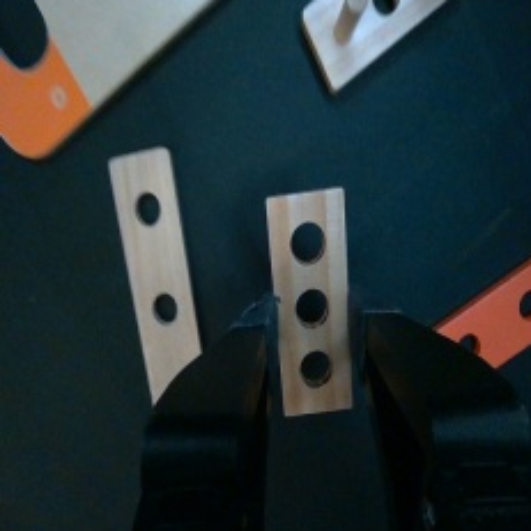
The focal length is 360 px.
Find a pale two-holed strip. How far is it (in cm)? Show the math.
Location: (157, 272)
Opposite edges: (130, 280), (187, 270)
Span in the image = sqrt((187 - 130)^2 + (280 - 270)^2) = 58 px
Physical span: about 2.8 cm
Distance = focal length * physical span / span in the image = 360 * 2.8 / 58 = 17.4 cm
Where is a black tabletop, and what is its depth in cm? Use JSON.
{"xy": [486, 180], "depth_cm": 17.8}
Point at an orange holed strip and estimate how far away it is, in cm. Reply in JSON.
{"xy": [527, 299], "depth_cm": 18.7}
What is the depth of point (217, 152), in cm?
17.3
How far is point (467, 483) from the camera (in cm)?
7.0
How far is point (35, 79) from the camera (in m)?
0.163
